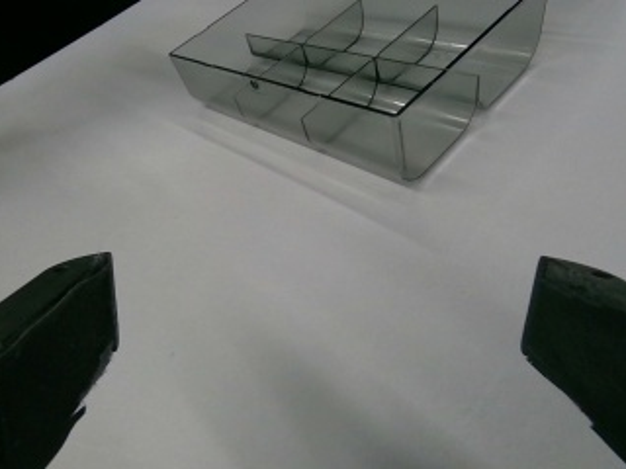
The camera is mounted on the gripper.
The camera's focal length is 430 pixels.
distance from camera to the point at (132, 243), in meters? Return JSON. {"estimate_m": 0.235}
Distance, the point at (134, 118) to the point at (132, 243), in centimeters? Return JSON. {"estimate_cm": 14.2}
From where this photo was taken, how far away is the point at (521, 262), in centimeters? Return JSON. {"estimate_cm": 17.1}
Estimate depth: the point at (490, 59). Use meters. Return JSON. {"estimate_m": 0.205}
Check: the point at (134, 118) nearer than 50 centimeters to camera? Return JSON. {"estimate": true}
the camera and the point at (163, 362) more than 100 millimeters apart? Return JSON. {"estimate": true}
